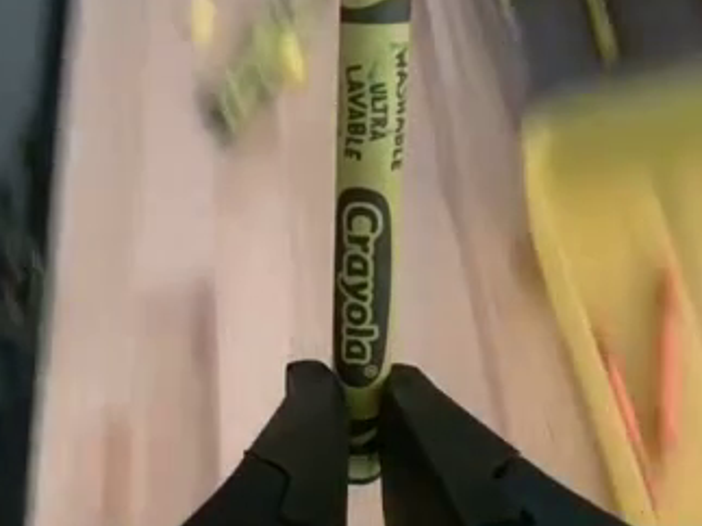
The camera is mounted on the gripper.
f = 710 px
Could you tell me how far apart the yellow-green crayon at x=366, y=192 and point x=357, y=88 really are in cm? Just the number.
1.3
Along the viewing direction, how far away is the yellow-green crayon at x=366, y=192 in cm? Just the number.
8.9
Tell me the distance from the viewpoint to point x=170, y=133. Give it in cm. Just the number.
40.7
Not the pixel distance, the real one: how far is point x=44, y=348 from point x=170, y=133 in cm? Just the number.
14.0
how far away is point x=535, y=227 from the camera in this shot
Give it in cm. Just the number.
33.5
What is the true 3D distance from point x=500, y=392 to point x=224, y=427 in cm? Just the number.
12.7
Which is closer to the camera if you compare point x=348, y=222 and point x=224, y=427?
point x=348, y=222
Which sits closer to the camera, point x=357, y=88 or point x=44, y=348, in this frame?
point x=357, y=88
